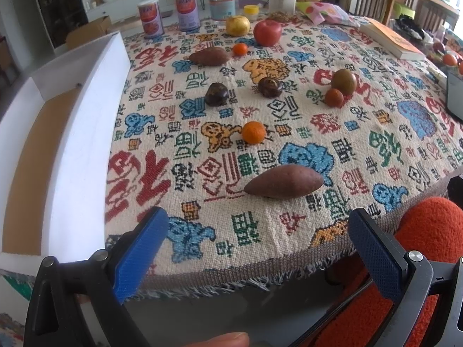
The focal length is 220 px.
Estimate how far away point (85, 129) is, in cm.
22.2
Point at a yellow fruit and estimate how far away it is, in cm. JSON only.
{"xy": [237, 25], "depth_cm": 48.5}
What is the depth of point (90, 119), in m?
0.24
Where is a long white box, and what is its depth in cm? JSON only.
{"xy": [84, 132], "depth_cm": 21.9}
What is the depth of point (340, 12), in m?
0.60
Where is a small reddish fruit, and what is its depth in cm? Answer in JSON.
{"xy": [334, 97], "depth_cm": 33.5}
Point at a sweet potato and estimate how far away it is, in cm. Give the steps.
Position in the image: (283, 182)
Opposite edges: (244, 191), (321, 174)
Size in pixels = sqrt((321 - 244)^2 + (191 - 174)^2) = 79 px
Actual size: about 8.9 cm
Depth = focal length * actual size / size in pixels = 220 * 8.9 / 79 = 24.8 cm
